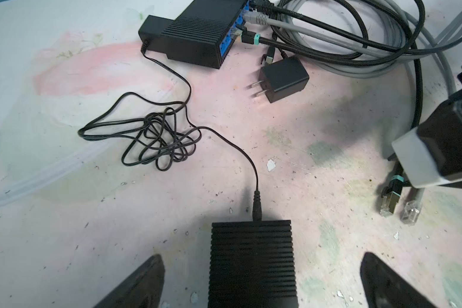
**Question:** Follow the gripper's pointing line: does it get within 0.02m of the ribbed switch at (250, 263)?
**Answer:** No

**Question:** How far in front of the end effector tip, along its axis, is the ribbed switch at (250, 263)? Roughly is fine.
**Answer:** Still 4cm.

